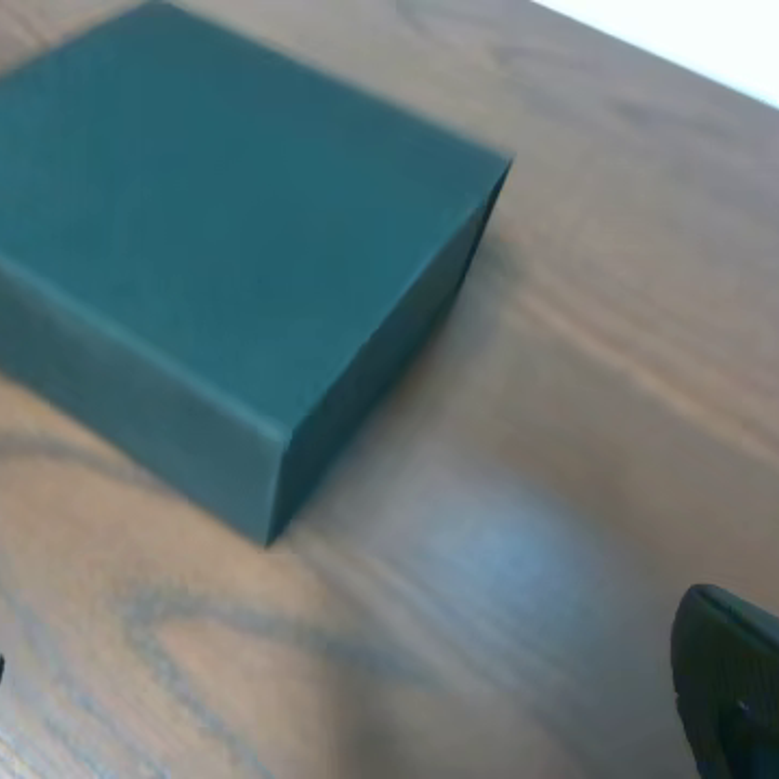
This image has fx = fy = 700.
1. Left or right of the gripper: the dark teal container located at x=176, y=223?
left
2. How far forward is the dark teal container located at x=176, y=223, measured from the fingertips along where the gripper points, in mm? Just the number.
184
